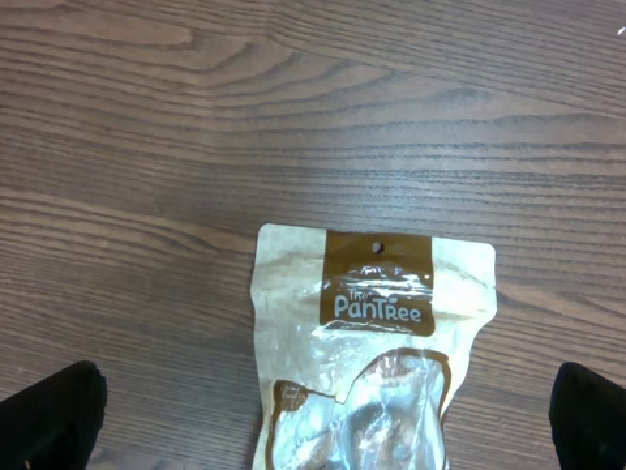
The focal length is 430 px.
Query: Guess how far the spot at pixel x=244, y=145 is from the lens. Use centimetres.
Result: Relative to the camera, the spot at pixel x=244, y=145 sits at a depth of 27.4 centimetres.
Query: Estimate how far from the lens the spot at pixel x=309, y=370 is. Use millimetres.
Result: The spot at pixel x=309, y=370 lies at roughly 264 millimetres from the camera.
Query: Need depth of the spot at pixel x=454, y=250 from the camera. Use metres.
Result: The distance from the camera to the spot at pixel x=454, y=250 is 0.276 metres.
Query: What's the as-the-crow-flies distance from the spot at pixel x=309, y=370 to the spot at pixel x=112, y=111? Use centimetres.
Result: Taking depth into account, the spot at pixel x=309, y=370 and the spot at pixel x=112, y=111 are 20.6 centimetres apart.
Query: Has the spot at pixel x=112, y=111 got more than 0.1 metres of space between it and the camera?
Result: yes
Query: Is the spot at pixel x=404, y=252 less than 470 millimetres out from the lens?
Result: yes
